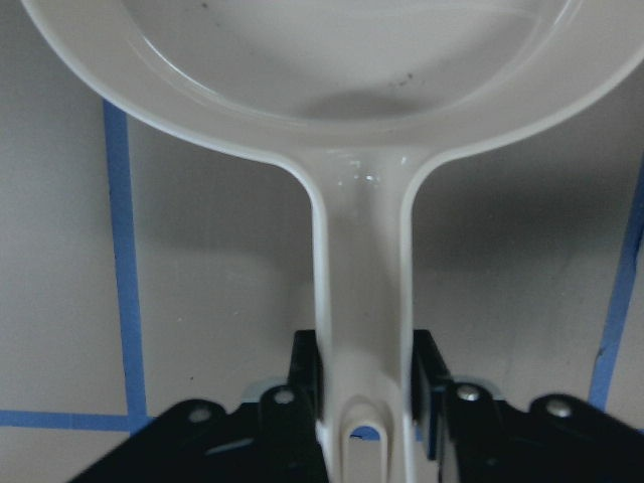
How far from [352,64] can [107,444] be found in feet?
0.741

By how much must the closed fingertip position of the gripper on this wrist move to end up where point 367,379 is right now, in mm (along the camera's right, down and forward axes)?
(1, 6, -8)

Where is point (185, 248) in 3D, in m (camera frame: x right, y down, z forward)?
(-0.067, 0.004, 0.218)

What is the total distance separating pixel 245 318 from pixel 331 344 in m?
0.093

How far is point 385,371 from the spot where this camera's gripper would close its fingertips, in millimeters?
11

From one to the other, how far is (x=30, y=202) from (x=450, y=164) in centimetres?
19.0

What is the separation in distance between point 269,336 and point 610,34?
18.7 cm

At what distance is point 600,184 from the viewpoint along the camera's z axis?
8.39 inches

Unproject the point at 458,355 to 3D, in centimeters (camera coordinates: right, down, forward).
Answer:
(6.4, 5.8, 23.5)

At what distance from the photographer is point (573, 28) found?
18.1 cm

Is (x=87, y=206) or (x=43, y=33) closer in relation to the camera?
(x=43, y=33)

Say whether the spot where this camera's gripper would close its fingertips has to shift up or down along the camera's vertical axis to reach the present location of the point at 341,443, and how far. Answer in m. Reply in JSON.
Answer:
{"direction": "down", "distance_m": 0.025}

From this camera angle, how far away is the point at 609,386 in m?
0.241

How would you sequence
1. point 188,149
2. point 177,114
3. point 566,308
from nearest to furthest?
point 177,114 < point 188,149 < point 566,308

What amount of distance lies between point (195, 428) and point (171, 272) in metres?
0.133

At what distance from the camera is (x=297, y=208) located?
0.702 ft

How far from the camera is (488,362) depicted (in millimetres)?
236

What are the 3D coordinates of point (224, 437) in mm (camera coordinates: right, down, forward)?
(-23, 43, 103)

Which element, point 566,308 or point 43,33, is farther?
point 566,308

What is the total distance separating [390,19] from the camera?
0.619 ft

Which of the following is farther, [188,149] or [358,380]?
[188,149]

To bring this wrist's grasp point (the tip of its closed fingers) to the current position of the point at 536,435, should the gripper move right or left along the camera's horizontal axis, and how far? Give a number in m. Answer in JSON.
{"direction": "right", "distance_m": 0.033}

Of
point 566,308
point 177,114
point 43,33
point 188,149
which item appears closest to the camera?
point 43,33

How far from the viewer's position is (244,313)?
0.227m

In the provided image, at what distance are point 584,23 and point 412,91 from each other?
0.222 feet

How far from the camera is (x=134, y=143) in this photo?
0.205 m

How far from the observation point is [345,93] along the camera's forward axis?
7.75 inches
